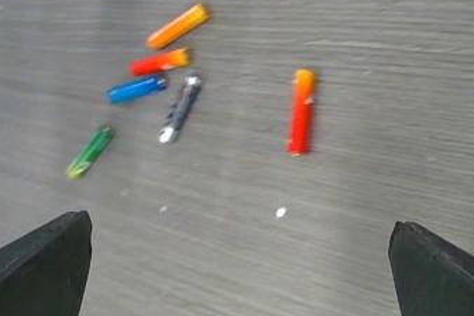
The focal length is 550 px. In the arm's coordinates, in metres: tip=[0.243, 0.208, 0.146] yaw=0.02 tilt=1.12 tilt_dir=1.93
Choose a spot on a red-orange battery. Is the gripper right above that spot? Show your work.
Red-orange battery: at (305, 78)
Spot straight below the gripper: (399, 235)
Error right in the picture ≈ -0.042 m
Error up in the picture ≈ 0.078 m
Picture right, in the arm's axes = (cos(yaw), sin(yaw)) = (cos(0.02), sin(0.02)) = (1.000, 0.020)
Picture up, in the arm's axes = (-sin(yaw), cos(yaw)) = (-0.020, 1.000)
Move = error right × picture right + error up × picture up = -0.042 × (1.000, 0.020) + 0.078 × (-0.020, 1.000) = (-0.044, 0.077) m
New position = tip + move = (0.243, 0.208) + (-0.044, 0.077) = (0.199, 0.285) m
Length of the move = √((-0.044)² + 0.077²) = 0.089 m
Lined up (within 0.02 m)? 0.089 ≥ 0.02, so no
